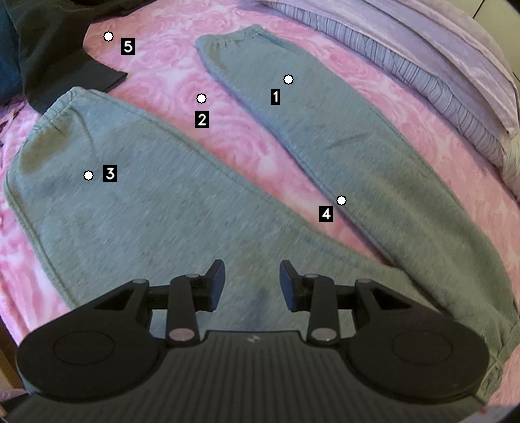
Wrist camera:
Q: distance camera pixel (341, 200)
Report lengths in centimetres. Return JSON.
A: {"value_cm": 26.8}
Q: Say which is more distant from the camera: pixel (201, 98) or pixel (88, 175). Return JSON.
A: {"value": "pixel (201, 98)"}
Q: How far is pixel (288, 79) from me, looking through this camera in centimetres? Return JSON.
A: {"value_cm": 34.8}
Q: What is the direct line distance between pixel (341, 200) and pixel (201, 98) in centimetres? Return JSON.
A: {"value_cm": 23.3}
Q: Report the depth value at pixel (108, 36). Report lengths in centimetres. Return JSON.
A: {"value_cm": 37.1}
